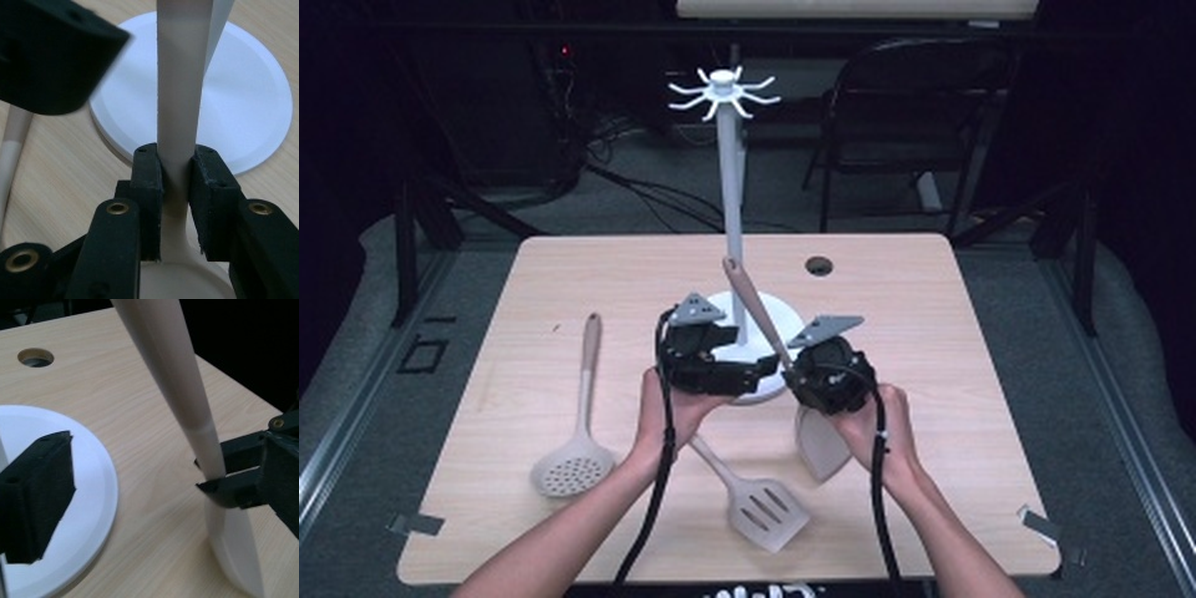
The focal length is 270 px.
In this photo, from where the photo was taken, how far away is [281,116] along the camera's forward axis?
26.4cm

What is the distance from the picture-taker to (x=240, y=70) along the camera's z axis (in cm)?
28.6

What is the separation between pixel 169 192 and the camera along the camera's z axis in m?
0.103

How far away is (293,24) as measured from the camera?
1.143 feet

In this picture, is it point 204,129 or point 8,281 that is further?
point 204,129

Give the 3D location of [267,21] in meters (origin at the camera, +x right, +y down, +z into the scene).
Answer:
(0.151, -0.164, 0.345)

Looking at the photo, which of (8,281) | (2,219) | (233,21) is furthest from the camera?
(233,21)

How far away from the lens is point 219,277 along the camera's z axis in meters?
0.199

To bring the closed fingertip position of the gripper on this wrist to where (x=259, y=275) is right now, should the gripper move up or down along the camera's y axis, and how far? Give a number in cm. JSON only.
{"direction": "down", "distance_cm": 2.0}

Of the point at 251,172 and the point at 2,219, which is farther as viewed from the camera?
the point at 251,172

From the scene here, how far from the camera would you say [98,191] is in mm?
224

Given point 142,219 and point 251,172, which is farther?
point 251,172

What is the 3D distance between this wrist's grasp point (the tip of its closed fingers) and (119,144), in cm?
12.6

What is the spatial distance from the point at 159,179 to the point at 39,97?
0.160ft

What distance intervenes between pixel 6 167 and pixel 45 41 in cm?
16.9

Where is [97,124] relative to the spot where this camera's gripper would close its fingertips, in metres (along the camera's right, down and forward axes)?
(-0.056, -0.030, 0.134)

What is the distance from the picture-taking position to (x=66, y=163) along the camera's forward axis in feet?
0.760

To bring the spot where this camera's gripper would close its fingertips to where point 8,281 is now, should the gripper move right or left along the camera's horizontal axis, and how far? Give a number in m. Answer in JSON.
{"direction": "left", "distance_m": 0.036}

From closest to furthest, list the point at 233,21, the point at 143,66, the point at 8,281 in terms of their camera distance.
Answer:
the point at 8,281, the point at 143,66, the point at 233,21

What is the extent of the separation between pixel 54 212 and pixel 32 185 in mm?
30

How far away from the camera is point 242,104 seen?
26.6 centimetres

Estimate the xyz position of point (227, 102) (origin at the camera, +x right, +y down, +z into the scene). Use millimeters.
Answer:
(76, -46, 265)

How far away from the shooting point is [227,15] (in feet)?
0.668

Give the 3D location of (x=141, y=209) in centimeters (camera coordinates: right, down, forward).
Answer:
(-0.2, 1.7, 7.6)

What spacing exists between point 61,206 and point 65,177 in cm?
2.4
